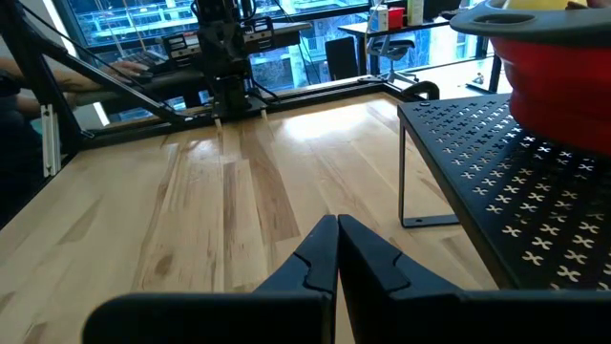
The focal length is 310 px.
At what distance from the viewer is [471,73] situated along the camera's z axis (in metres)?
3.510

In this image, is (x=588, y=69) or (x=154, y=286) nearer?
(x=588, y=69)

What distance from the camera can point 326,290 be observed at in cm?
5.8

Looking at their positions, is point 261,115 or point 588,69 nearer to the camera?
point 588,69

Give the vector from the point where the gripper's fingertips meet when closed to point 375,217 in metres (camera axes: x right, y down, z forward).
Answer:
(0.066, 0.034, 0.261)

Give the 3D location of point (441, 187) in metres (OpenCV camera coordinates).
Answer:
(0.080, 0.009, 0.189)

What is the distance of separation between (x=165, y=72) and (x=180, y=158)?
0.577 metres

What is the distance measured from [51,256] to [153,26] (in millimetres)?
3540

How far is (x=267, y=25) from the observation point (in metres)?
0.546

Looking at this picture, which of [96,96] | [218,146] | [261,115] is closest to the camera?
[218,146]

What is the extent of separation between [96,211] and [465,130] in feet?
1.609

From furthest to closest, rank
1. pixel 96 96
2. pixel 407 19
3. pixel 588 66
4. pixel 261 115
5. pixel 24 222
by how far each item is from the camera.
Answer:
1. pixel 407 19
2. pixel 96 96
3. pixel 261 115
4. pixel 24 222
5. pixel 588 66

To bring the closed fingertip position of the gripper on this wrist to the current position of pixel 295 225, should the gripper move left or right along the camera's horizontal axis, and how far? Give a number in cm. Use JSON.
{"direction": "left", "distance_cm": 3.0}

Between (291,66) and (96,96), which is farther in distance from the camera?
(291,66)

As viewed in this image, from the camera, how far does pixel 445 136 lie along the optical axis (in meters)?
0.225

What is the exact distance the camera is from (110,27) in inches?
123.14

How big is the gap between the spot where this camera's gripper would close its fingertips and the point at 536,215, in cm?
9.8

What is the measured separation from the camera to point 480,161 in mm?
188

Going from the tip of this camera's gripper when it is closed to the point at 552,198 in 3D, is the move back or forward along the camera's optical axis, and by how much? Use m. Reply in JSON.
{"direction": "forward", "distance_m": 0.041}

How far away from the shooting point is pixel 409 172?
44.6cm

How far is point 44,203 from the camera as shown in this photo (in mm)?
489

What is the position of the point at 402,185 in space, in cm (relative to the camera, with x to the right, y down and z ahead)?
(9.1, 1.3, 31.1)

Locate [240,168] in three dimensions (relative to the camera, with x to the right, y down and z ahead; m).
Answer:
(-0.120, -0.008, 0.519)

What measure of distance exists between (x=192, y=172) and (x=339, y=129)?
285 mm

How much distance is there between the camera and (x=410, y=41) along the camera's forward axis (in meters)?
3.251

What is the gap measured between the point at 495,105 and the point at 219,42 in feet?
1.369

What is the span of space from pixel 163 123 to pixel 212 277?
540mm
